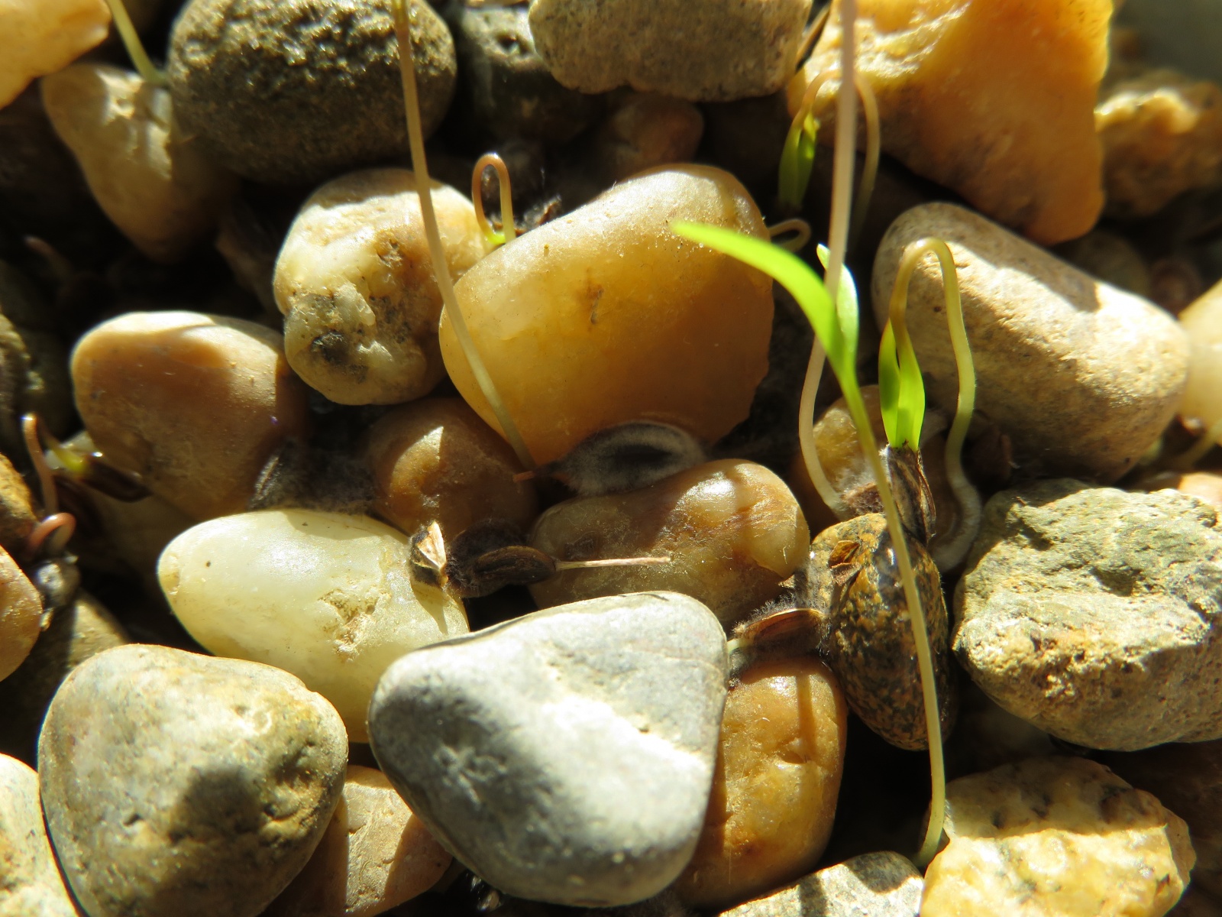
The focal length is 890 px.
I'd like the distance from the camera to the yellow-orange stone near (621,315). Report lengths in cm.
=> 3.9 centimeters.
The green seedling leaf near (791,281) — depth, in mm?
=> 29 millimeters.
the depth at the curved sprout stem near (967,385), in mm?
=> 38 millimeters.
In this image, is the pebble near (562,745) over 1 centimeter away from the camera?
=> Yes.
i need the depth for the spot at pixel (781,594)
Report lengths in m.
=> 0.040 meters.
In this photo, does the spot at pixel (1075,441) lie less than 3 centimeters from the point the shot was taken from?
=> No.
